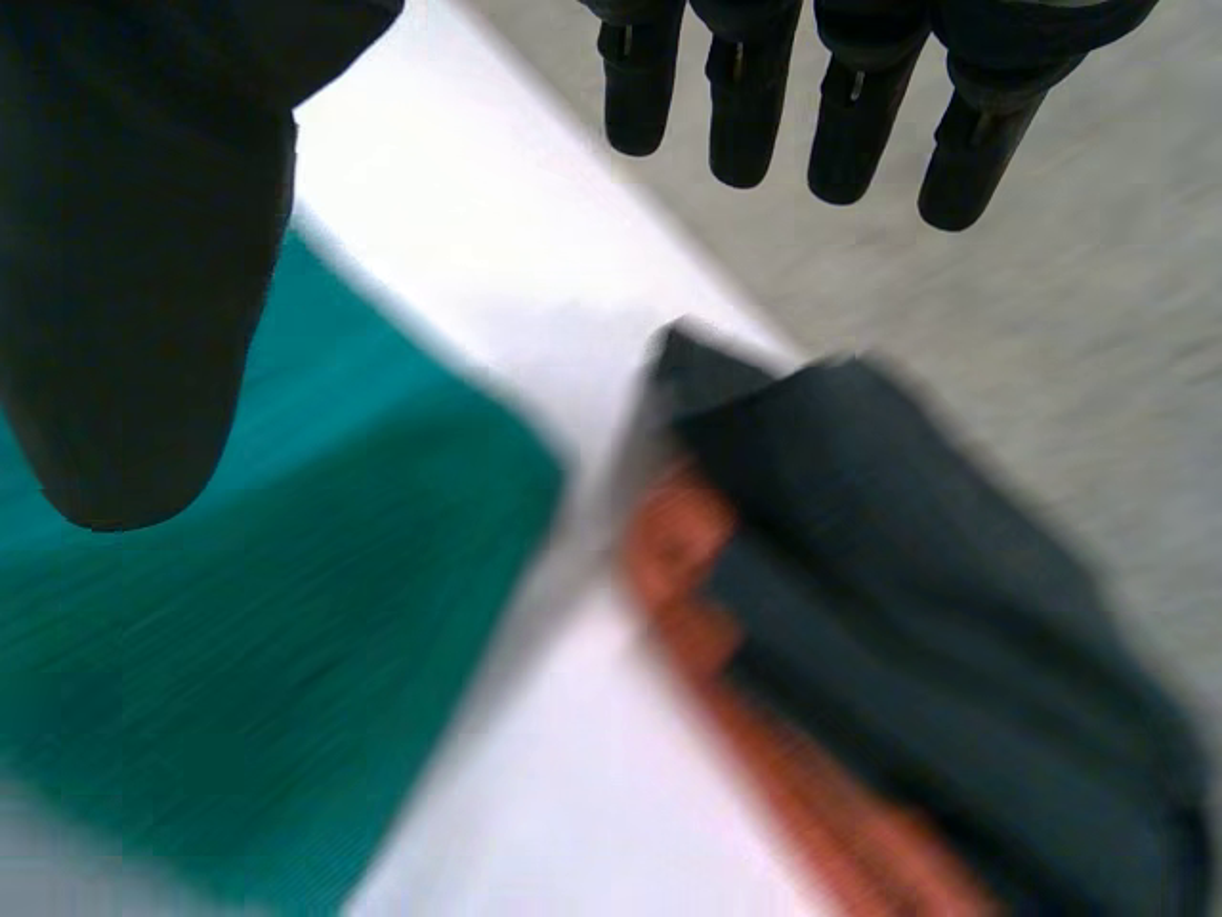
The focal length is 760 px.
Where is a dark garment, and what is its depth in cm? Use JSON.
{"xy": [940, 640], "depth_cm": 22.6}
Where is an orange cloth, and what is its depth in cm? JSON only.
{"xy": [867, 849], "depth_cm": 23.7}
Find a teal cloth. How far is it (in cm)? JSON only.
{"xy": [235, 677], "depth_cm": 17.4}
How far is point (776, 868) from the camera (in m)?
0.249
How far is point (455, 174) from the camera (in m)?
0.404
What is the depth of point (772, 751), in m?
0.249
